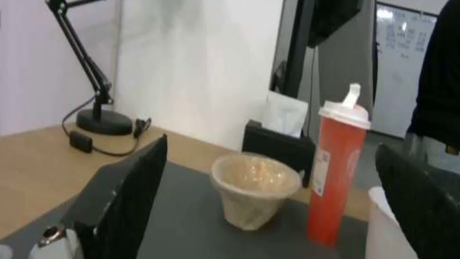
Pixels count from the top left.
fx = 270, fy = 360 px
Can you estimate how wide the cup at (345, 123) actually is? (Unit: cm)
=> 6.9
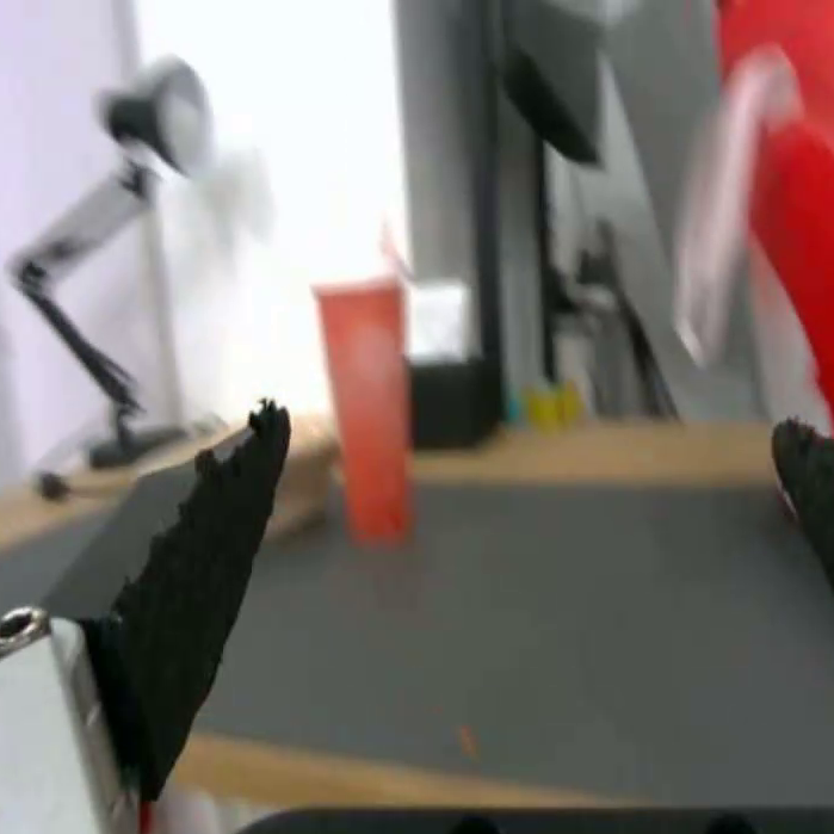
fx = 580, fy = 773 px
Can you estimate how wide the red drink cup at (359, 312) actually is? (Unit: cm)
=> 6.3
